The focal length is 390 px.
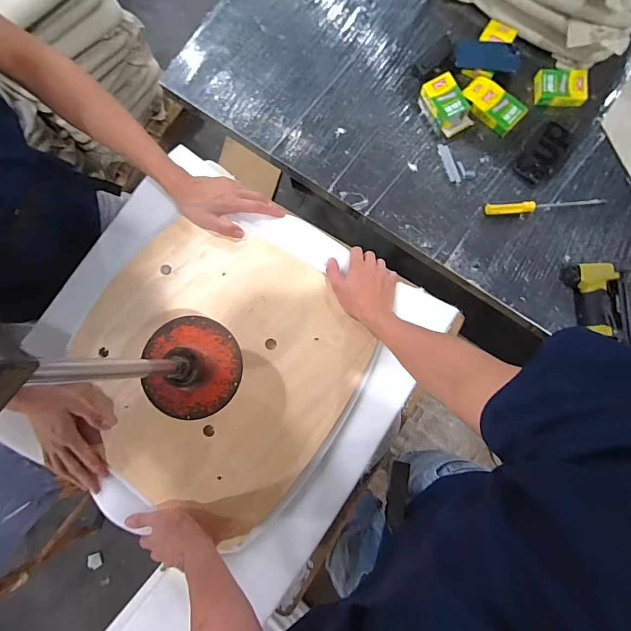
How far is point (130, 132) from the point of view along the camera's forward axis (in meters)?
0.626

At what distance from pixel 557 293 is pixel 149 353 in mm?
933

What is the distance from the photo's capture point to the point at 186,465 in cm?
64.5

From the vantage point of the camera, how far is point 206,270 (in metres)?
0.670

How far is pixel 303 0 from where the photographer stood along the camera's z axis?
1086 mm

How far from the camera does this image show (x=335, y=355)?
64.5cm

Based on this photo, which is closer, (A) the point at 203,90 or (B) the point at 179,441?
(B) the point at 179,441

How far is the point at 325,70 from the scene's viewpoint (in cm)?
106.0

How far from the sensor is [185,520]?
0.620 meters

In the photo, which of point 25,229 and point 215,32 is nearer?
point 25,229

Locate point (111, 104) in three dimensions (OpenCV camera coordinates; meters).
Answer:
(-0.313, -0.323, 0.606)

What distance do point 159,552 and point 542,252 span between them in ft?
3.444

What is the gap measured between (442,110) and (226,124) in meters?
0.562

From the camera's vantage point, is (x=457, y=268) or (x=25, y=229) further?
(x=457, y=268)

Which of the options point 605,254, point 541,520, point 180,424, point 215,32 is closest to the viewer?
point 541,520

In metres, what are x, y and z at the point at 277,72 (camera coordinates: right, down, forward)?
(-0.101, -0.651, 1.060)

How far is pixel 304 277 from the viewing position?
26.52 inches

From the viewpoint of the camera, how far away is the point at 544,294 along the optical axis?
972 millimetres

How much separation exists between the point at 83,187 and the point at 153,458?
0.512m

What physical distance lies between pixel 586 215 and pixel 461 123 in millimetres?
390

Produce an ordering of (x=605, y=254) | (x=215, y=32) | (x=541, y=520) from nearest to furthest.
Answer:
(x=541, y=520) < (x=605, y=254) < (x=215, y=32)

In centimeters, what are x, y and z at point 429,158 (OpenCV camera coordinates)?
(29.6, -40.7, 102.3)

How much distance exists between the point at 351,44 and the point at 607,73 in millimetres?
662
